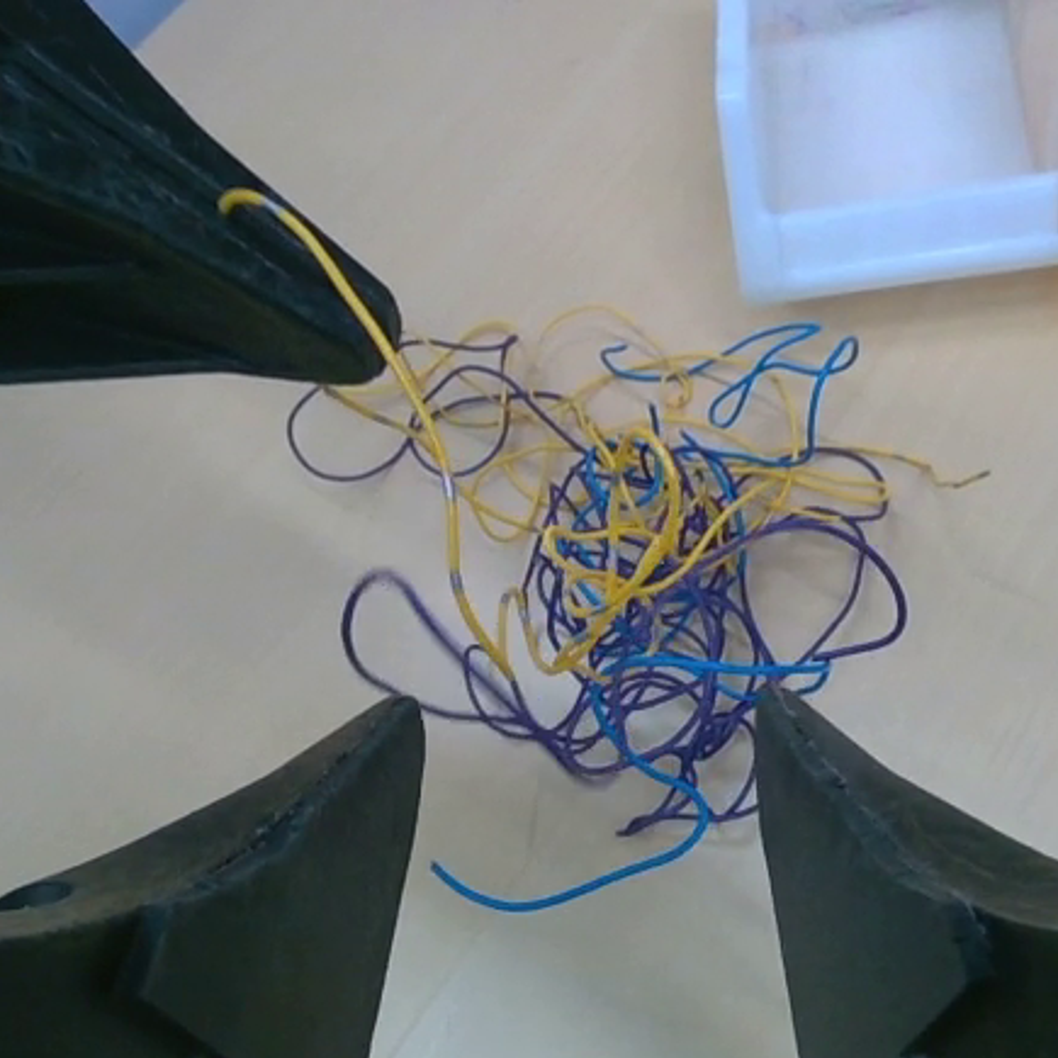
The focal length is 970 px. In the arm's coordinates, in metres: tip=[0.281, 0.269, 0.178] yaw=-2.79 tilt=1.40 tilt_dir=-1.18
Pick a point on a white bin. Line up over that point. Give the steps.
White bin: pixel (915, 139)
Spot straight below the gripper: (737, 908)
Offset right in the image ~ 0.096 m
Offset up in the image ~ 0.287 m
Image right, in the arm's axes = (cos(yaw), sin(yaw)) = (cos(-2.79), sin(-2.79)) = (-0.939, -0.344)
Image up, in the arm's axes = (-sin(yaw), cos(yaw)) = (0.344, -0.939)
Move = offset right * image right + offset up * image up = 0.096 * (-0.939, -0.344) + 0.287 * (0.344, -0.939) = (0.009, -0.303) m
Target = tip + move = (0.281, 0.269) + (0.009, -0.303) = (0.290, -0.034) m
Distance to move = sqrt(0.009**2 + (-0.303)**2) = 0.303 m
Lined up before moving (within 0.02 m)? 0.303 >= 0.02, so no
